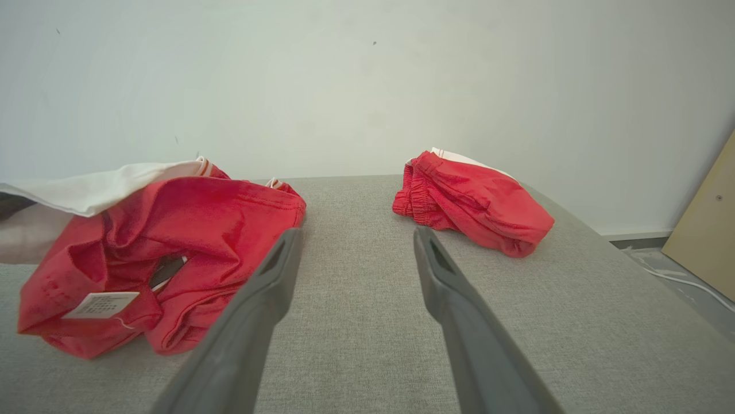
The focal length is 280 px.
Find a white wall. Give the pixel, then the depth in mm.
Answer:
(345, 75), 538 mm

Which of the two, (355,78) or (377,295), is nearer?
(377,295)

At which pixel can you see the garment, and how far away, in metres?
(172,230), 0.196 metres

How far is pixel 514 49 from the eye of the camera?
537mm

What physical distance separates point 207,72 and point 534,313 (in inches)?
24.68

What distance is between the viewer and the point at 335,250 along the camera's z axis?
0.976 ft

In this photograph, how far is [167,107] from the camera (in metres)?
0.536

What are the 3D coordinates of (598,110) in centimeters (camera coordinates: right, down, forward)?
(50.4, -25.4, 60.2)

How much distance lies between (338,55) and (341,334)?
50.7 cm

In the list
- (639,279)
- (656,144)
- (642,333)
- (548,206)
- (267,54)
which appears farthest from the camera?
(656,144)

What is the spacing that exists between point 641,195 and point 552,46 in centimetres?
47.9

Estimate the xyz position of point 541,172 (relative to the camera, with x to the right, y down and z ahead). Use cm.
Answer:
(40.6, -12.8, 65.4)

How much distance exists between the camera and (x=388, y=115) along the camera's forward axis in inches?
22.65

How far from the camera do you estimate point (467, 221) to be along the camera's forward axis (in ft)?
0.920

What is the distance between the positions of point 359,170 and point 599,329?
19.71 inches

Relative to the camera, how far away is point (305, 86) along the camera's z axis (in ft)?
1.777

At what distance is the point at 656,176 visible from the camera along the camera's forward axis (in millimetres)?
694

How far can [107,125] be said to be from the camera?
54.0cm

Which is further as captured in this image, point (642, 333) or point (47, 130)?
point (47, 130)
